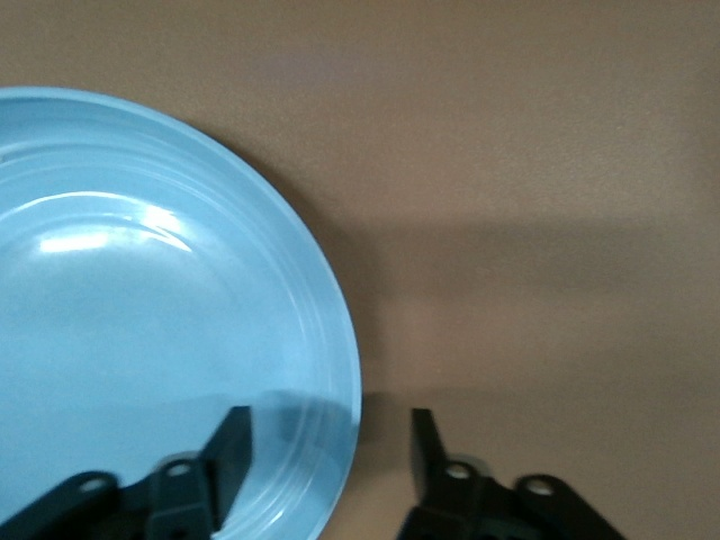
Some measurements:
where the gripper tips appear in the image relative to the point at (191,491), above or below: above
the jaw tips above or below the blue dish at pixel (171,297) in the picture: below
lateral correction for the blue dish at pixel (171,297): left
